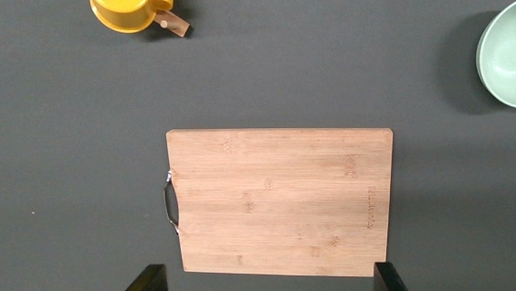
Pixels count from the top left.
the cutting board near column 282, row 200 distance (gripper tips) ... 37.4 cm
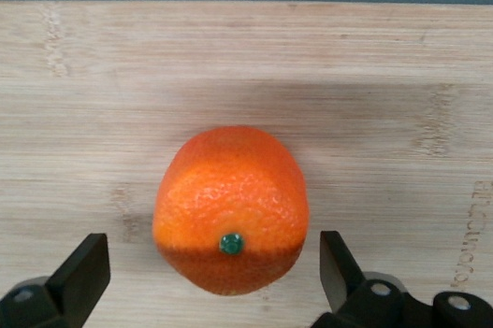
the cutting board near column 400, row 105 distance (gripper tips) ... 11.2 cm
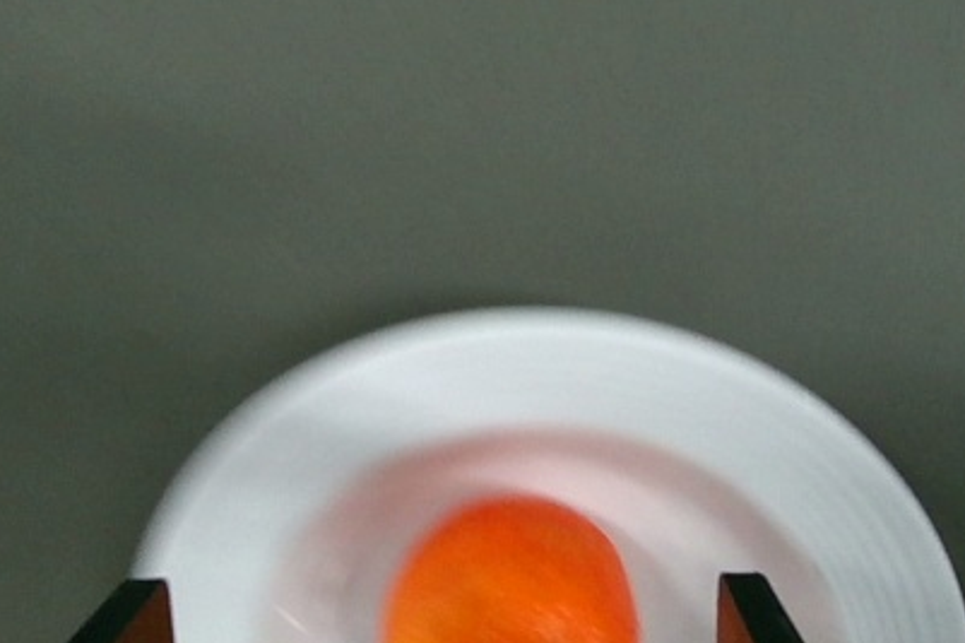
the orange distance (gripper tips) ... 4.6 cm
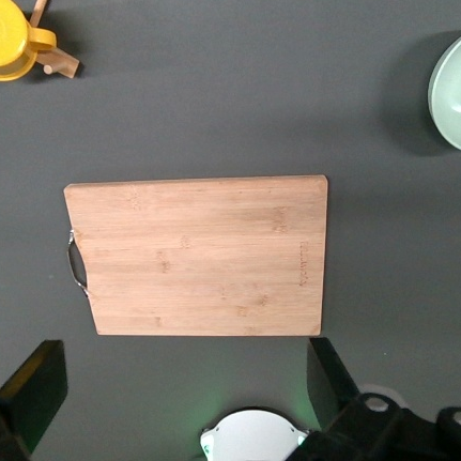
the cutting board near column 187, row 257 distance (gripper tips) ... 39.0 cm
